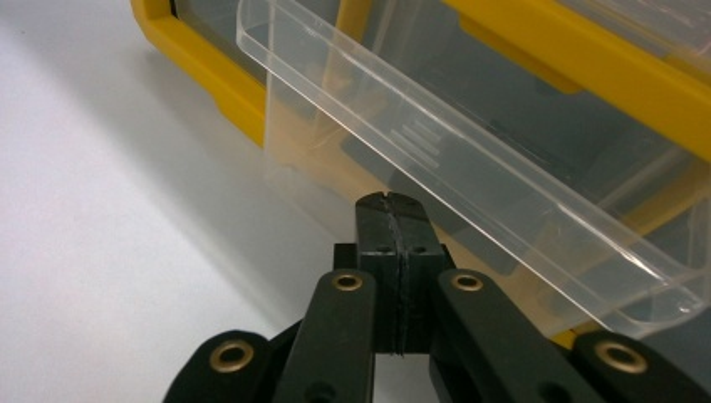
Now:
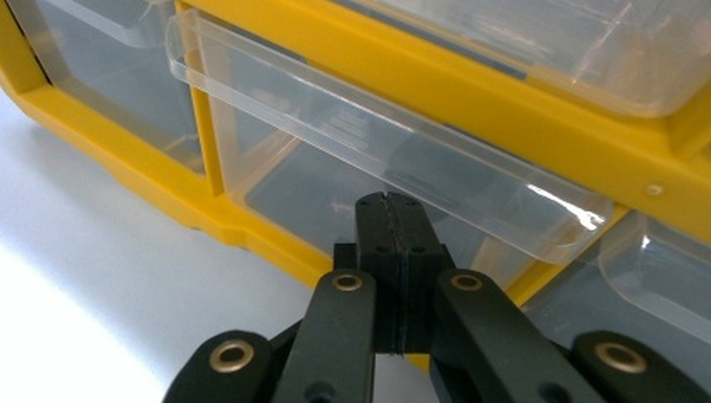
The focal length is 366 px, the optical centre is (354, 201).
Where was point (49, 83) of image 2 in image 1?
[174, 14]
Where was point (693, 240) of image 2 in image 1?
out of view
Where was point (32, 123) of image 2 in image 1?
[148, 48]
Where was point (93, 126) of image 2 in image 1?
[209, 58]
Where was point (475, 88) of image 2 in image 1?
[617, 57]
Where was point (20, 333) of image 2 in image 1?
[144, 220]
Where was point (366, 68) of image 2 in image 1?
[518, 30]
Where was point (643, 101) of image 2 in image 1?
out of view
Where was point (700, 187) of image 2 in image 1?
out of view
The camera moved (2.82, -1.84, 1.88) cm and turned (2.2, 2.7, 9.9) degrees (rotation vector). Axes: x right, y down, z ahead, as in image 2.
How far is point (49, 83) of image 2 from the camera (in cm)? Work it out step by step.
Match in image 1: (174, 14)
Lens distortion: small
Without the rotation = (174, 14) rotated by (-2.2, -2.7, -9.9) degrees = (127, 62)
Parallax in x = 127 - 49 = 78 px
Pixels from centre = 127 - 354 = -227 px
Depth = (focal length × move right - pixels from centre × move ahead) / parallax = (366 × 2.82 - (-227) × 1.88) / 78 = (1032.12 - (-426.76)) / 78 = 1458.88 / 78 = 18.7 cm
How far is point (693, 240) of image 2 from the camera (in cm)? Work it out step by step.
Match in image 1: out of view, so can't triangulate
Estimated depth ≈ 6.8 cm
